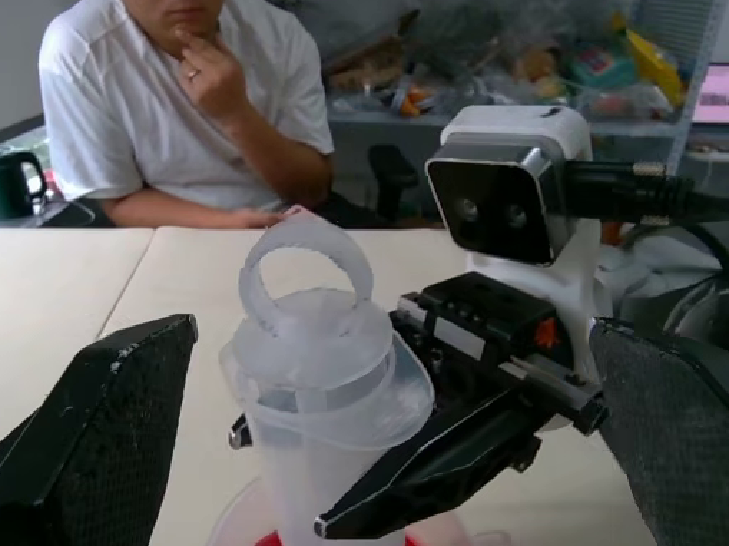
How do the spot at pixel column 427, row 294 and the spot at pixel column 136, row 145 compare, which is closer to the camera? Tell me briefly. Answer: The spot at pixel column 427, row 294 is in front.
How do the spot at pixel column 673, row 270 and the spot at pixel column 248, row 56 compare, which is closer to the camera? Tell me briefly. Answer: The spot at pixel column 673, row 270 is in front.
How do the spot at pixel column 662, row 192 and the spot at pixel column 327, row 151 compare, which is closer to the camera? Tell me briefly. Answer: The spot at pixel column 662, row 192 is in front.
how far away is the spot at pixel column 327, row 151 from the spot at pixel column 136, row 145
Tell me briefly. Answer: It comes to 33 centimeters.
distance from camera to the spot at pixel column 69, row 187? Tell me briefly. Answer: Depth: 89 centimeters.
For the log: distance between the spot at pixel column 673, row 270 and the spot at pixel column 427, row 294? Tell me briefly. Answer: Around 13 centimeters.
